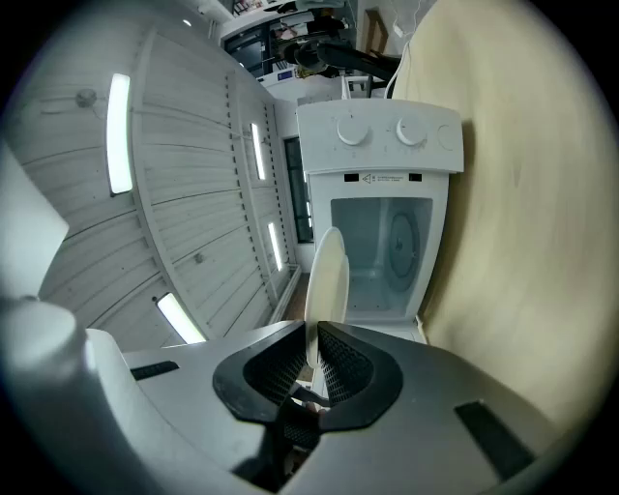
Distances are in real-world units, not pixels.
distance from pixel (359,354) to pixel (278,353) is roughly 4 centimetres
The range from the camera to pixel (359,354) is 6 centimetres.
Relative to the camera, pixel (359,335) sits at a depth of 7 centimetres.
